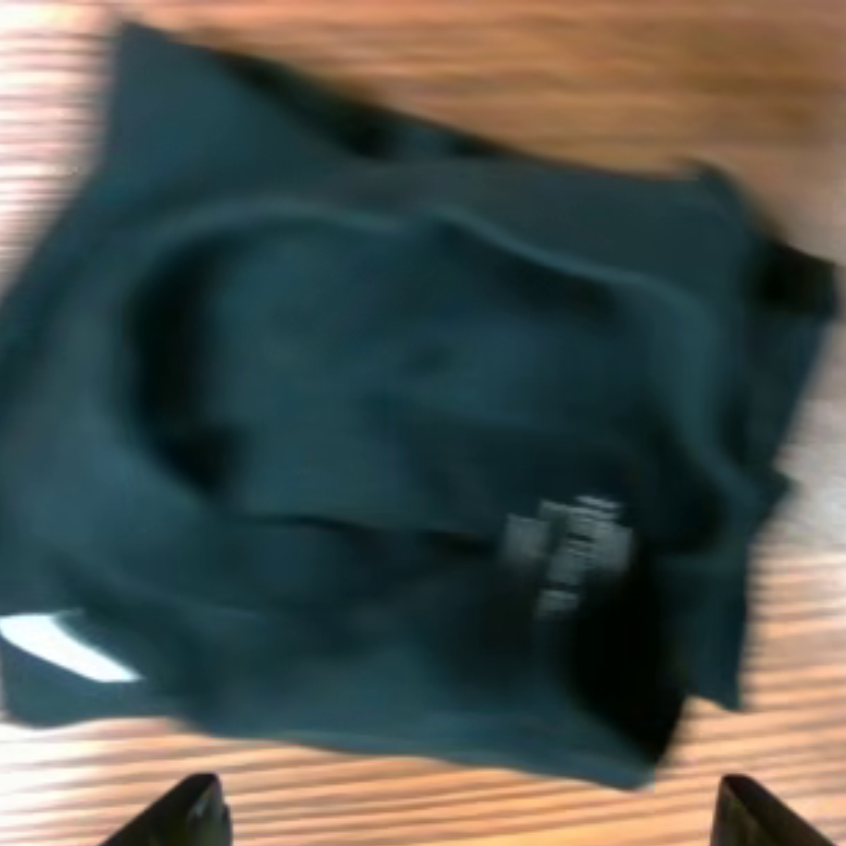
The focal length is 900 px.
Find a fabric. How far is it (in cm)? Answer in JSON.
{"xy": [356, 486], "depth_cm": 16.5}
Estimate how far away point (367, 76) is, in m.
0.188
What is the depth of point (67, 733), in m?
0.245
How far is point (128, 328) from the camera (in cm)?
14.2
